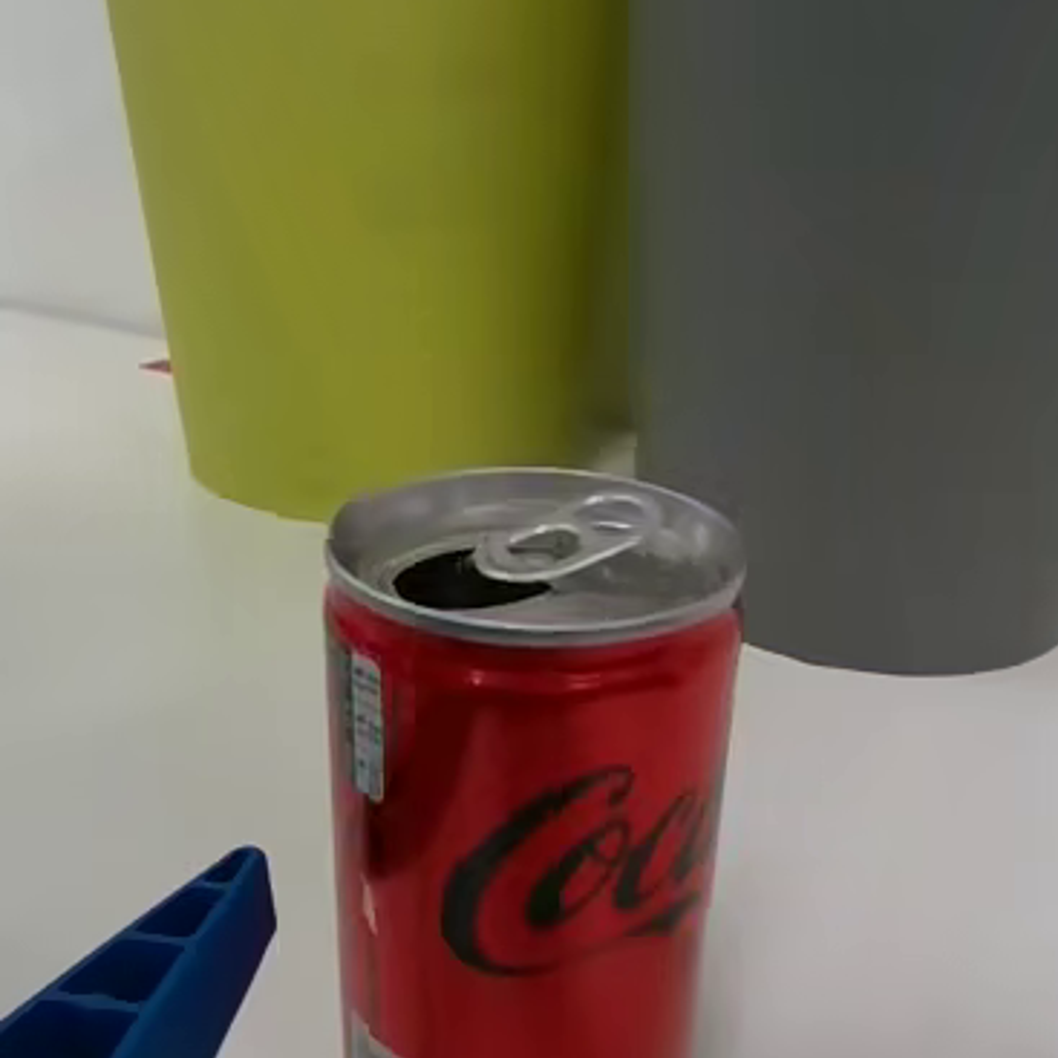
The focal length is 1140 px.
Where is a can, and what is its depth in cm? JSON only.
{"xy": [526, 863], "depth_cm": 12.9}
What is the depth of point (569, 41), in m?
0.370
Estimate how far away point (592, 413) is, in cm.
49.5
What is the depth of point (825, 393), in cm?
30.8
